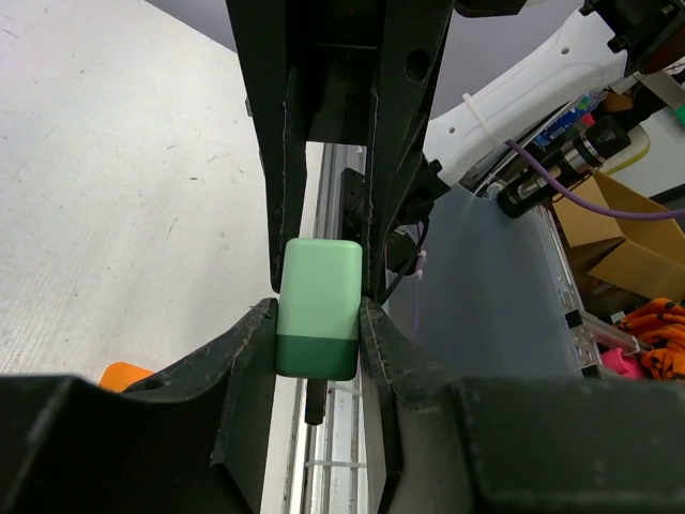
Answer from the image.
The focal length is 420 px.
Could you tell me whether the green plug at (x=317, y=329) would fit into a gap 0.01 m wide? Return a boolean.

False

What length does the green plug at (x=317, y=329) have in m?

0.044 m.

